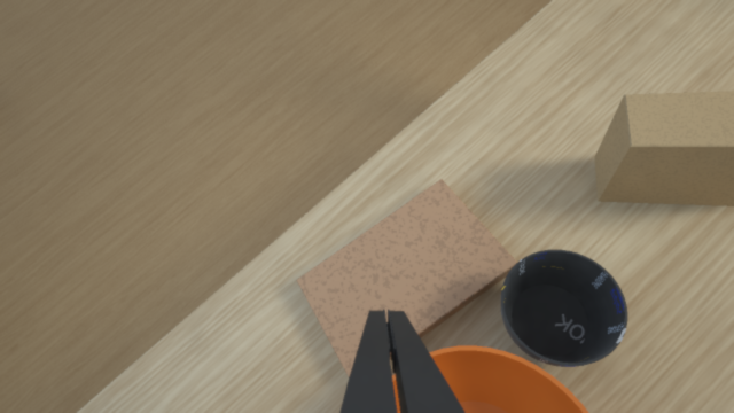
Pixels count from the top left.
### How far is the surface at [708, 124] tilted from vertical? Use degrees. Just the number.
90

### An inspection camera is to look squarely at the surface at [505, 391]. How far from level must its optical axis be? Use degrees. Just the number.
43

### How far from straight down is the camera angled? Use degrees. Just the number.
30

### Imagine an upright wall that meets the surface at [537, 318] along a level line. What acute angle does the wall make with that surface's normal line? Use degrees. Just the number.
0

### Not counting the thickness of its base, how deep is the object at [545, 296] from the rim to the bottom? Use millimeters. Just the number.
54

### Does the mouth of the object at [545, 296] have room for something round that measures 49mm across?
yes

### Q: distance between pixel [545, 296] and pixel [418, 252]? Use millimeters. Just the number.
105

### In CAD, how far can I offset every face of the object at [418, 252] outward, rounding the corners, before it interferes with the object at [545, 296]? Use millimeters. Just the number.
12

